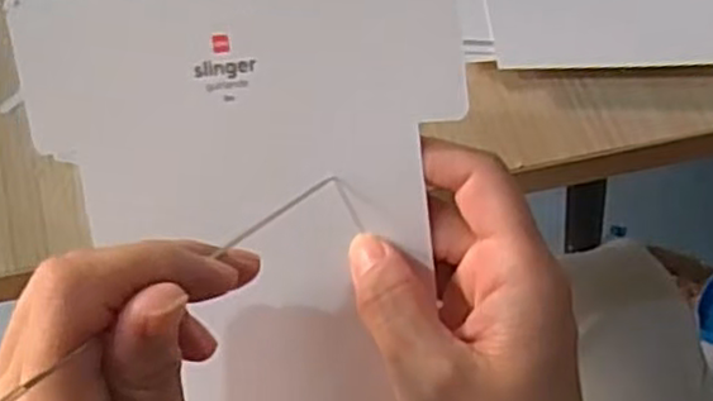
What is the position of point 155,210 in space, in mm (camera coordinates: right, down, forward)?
(-74, 4, 317)

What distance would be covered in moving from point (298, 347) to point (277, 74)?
0.335ft

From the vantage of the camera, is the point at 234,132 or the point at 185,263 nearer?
the point at 185,263

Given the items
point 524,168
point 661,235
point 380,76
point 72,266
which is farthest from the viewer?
point 661,235

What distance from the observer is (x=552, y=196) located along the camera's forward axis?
1.01 metres

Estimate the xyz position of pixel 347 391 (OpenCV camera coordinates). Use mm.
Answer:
(-3, 71, 320)

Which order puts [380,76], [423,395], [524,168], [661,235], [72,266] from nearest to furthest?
[72,266] < [423,395] < [380,76] < [524,168] < [661,235]

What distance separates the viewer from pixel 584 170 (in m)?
0.42

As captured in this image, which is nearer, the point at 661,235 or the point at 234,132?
the point at 234,132

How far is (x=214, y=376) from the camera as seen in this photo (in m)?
0.33

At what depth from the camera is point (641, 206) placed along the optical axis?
1498 millimetres

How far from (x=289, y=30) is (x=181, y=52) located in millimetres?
41

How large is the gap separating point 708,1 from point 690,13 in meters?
0.01

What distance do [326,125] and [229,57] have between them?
0.135 ft

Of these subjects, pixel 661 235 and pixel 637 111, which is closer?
pixel 637 111

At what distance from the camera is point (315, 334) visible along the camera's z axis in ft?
1.06

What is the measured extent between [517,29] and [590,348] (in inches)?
8.93

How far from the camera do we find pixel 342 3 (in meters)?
0.29

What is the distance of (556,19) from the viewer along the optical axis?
0.44 m

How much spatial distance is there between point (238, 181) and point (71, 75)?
0.07 m

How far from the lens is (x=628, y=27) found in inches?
17.34

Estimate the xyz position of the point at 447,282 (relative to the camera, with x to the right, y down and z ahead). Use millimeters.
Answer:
(33, 30, 313)

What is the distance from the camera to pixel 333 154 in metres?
0.30
